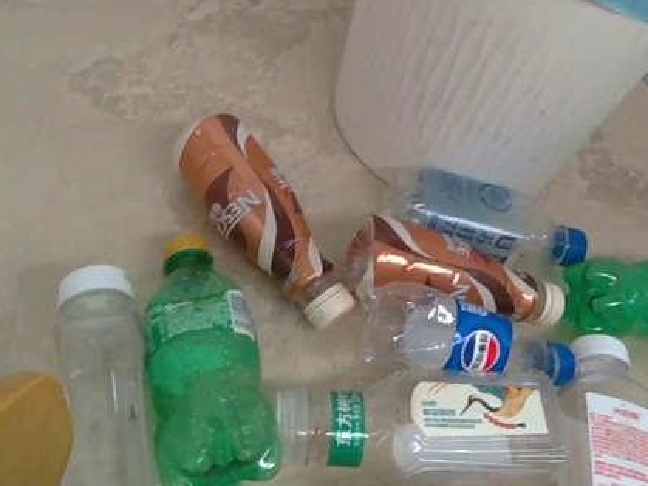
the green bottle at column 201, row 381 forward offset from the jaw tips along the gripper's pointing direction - 15.8 cm
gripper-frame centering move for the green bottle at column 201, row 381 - 8.1 cm to the left; 15.7 cm down
